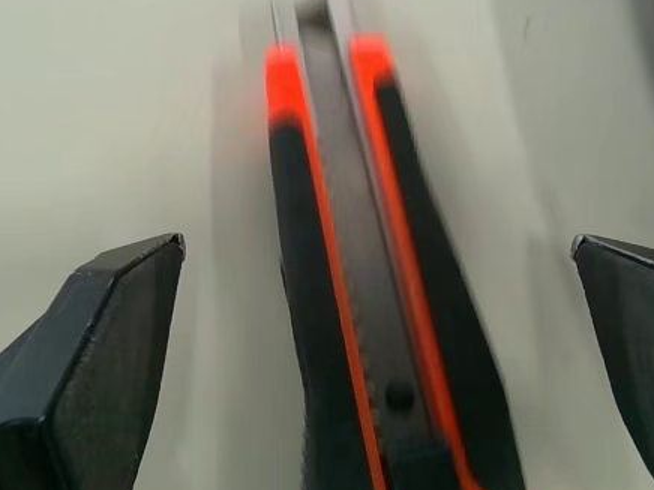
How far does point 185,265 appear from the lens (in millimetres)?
111

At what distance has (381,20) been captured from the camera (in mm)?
129

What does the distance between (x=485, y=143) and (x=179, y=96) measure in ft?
0.210

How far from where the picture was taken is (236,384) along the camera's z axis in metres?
0.105

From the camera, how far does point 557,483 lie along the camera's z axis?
0.101 meters

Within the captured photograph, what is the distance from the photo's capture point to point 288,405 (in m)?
0.105

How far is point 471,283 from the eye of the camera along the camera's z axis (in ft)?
0.371

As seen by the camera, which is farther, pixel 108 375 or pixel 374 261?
pixel 374 261

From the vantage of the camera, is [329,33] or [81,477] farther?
[329,33]

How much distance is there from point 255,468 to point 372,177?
5.4cm

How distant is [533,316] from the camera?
11.1cm

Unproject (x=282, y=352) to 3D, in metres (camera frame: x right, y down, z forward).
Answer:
(-0.008, 0.019, 0.108)

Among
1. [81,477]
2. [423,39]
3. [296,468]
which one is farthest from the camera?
[423,39]

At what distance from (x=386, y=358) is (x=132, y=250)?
43mm

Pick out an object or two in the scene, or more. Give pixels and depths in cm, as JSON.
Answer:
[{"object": "knife", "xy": [380, 345], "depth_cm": 9.8}]

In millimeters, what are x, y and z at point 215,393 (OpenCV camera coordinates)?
(-19, 26, 104)

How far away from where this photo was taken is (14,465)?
0.198 ft

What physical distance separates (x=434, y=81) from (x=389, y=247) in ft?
0.142
